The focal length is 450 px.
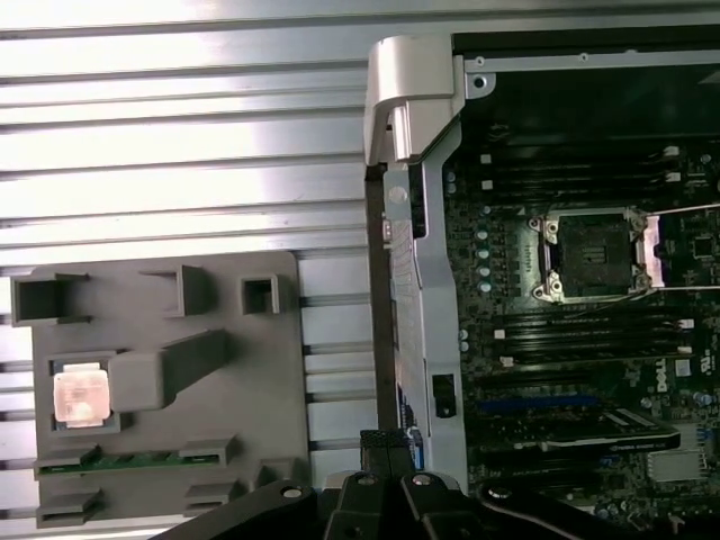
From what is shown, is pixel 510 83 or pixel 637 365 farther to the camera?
pixel 637 365

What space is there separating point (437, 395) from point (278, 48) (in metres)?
0.321

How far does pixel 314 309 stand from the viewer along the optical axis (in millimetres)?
372

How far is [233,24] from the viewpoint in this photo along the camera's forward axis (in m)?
0.379

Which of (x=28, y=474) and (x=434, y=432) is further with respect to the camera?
(x=28, y=474)

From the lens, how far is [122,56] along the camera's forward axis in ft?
1.234

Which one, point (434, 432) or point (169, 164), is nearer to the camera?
point (434, 432)

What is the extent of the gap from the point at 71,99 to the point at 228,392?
11.05 inches

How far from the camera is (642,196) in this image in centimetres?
35.7

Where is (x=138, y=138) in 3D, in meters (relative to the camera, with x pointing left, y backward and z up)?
(0.185, -0.374, 0.115)

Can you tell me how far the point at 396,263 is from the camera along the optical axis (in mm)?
303

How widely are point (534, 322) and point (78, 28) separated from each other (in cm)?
45.3

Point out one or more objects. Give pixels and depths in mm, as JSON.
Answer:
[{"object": "cpu", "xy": [81, 396], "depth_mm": 345}, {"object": "dark socket", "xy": [592, 255], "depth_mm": 355}]

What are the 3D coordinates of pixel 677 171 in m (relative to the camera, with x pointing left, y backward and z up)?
(-0.258, -0.356, 0.083)

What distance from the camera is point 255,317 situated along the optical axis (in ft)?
1.202

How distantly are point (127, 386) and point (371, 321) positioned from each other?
19.7 cm

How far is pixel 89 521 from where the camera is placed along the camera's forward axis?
1.177ft

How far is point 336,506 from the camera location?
104 mm
